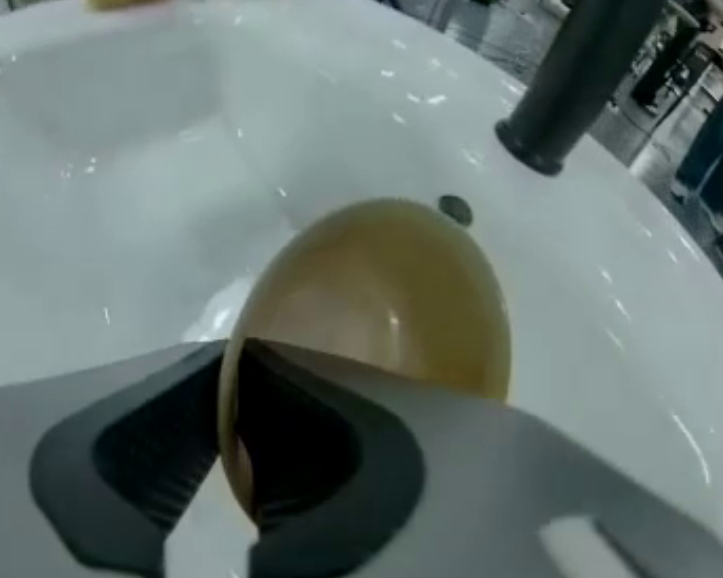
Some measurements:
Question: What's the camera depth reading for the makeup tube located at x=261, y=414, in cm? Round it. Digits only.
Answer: not in the image

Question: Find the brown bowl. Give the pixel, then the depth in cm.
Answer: x=384, y=298, 15 centimeters

